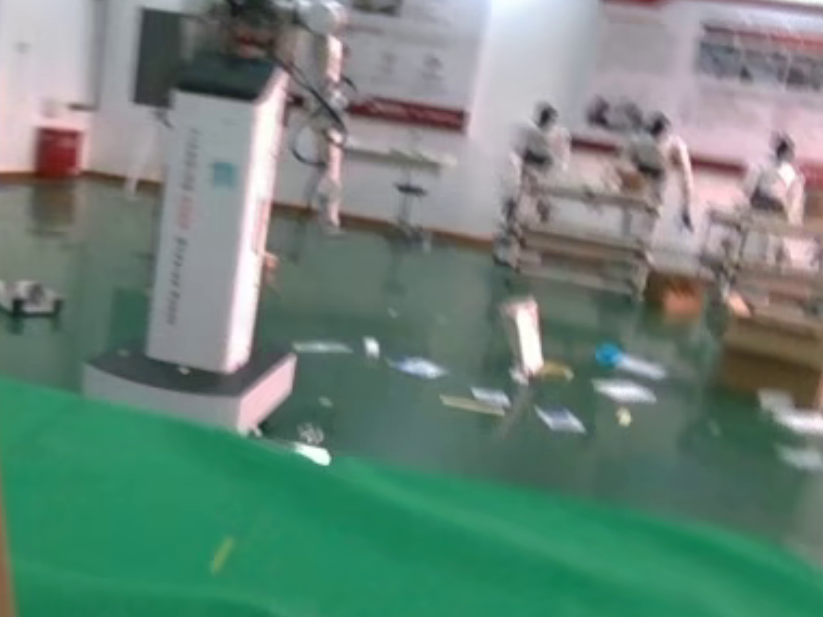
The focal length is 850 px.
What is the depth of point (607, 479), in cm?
308.6
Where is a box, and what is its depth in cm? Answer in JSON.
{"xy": [774, 347], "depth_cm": 437.1}
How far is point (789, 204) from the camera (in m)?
7.170
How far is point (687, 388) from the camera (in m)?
4.633
